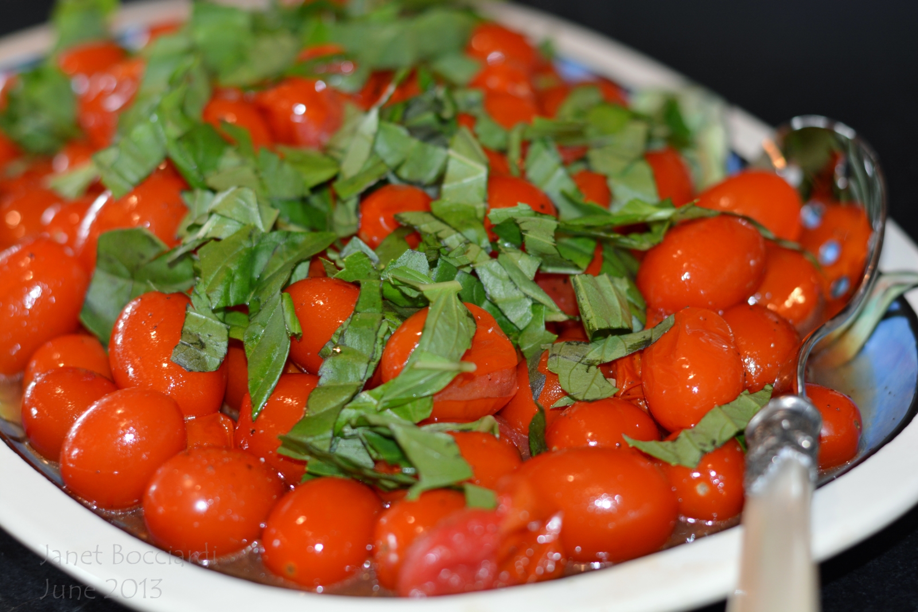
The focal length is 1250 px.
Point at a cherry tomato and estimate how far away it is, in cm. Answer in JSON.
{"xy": [596, 502], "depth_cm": 22.3}
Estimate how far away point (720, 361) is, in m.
0.243
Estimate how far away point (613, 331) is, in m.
0.256
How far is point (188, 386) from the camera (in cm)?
24.9
